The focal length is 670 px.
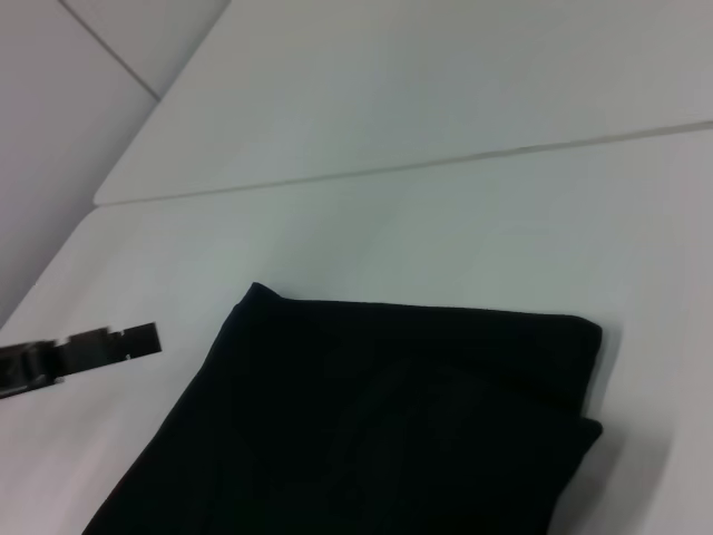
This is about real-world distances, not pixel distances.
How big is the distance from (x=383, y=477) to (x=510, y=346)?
88 millimetres

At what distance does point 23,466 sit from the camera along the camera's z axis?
1.786 feet

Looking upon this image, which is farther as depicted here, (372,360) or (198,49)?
(198,49)

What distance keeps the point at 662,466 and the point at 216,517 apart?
22.8 cm

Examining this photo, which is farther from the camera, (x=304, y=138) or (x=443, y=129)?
(x=304, y=138)

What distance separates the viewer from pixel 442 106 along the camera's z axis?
508mm

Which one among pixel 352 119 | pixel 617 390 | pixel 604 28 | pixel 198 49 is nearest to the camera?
pixel 617 390

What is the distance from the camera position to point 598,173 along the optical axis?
0.376 metres

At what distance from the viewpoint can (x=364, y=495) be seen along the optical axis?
320mm

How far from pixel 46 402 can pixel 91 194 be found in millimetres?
375

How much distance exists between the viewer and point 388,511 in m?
0.306

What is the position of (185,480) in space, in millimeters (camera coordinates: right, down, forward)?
(-104, 124, 399)

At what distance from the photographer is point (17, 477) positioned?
54.1cm

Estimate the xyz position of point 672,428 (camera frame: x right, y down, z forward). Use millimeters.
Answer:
(122, 63, 270)

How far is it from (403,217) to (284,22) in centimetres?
47.0

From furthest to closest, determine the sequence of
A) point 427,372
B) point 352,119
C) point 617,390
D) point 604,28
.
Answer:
point 352,119, point 604,28, point 427,372, point 617,390

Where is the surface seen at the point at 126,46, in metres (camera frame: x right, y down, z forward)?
(-0.314, -0.297, 0.904)

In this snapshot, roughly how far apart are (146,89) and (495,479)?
80.6 centimetres

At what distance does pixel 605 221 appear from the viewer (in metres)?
0.352

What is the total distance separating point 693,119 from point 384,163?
216mm

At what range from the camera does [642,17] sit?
0.436 m

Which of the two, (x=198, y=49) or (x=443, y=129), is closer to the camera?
(x=443, y=129)

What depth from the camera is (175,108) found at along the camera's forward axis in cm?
86.9
